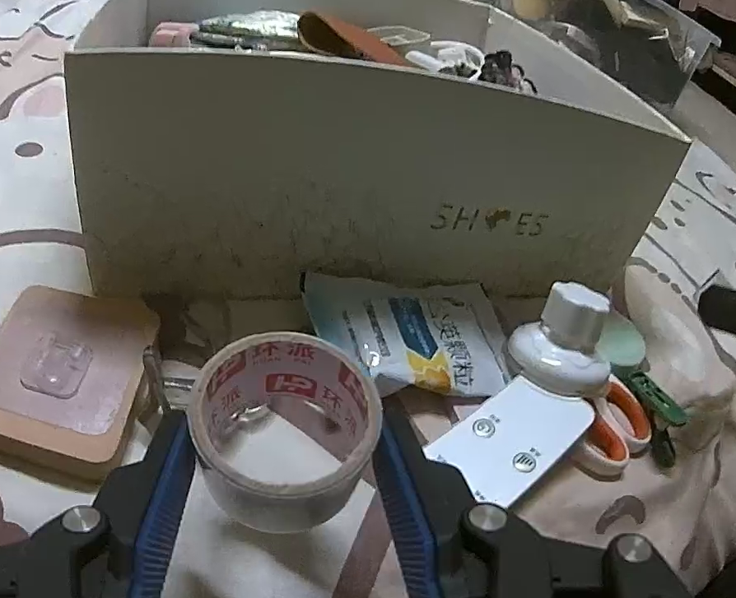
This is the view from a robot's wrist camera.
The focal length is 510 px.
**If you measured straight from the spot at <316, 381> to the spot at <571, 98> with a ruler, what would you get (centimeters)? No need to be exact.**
It comes to 31 cm.

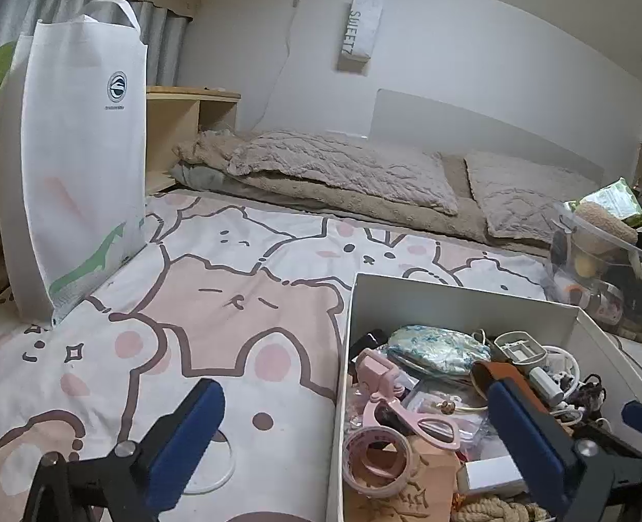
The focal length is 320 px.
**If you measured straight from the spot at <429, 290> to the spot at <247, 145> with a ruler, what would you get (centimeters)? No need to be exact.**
It comes to 75 cm.

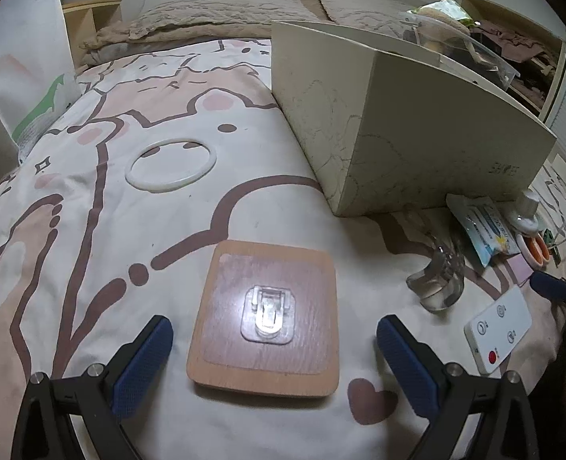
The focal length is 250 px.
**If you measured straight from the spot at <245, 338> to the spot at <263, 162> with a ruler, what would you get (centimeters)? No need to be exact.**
It comes to 15 cm.

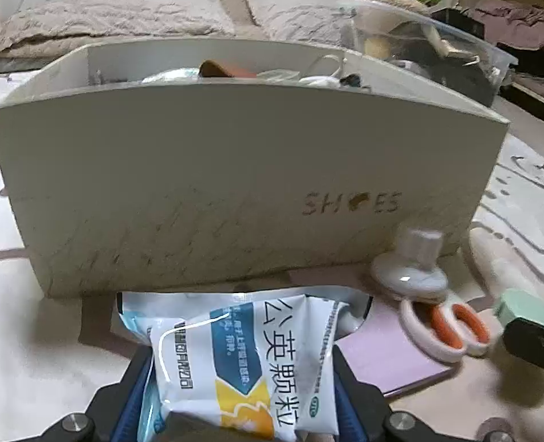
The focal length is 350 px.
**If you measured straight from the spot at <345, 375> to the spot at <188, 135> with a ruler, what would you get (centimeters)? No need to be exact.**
It comes to 11 cm.

